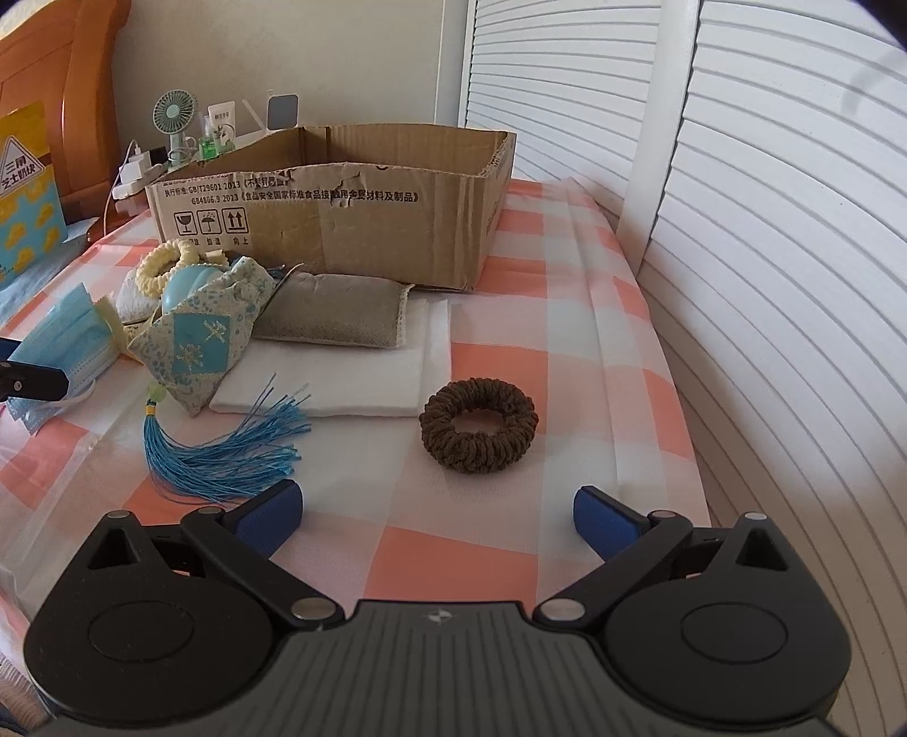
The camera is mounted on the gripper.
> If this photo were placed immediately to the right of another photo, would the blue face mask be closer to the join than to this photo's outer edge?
yes
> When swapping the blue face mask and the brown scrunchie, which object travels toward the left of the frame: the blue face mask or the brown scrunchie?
the brown scrunchie
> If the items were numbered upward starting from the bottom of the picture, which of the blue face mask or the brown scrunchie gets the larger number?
the blue face mask
